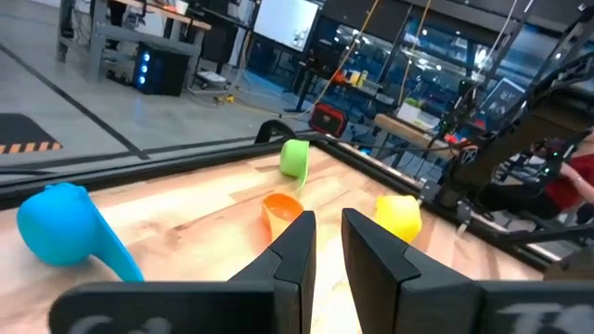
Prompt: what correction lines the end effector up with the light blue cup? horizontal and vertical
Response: Left 0.189 m and down 0.068 m

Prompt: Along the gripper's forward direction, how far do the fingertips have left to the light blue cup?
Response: 0.101 m

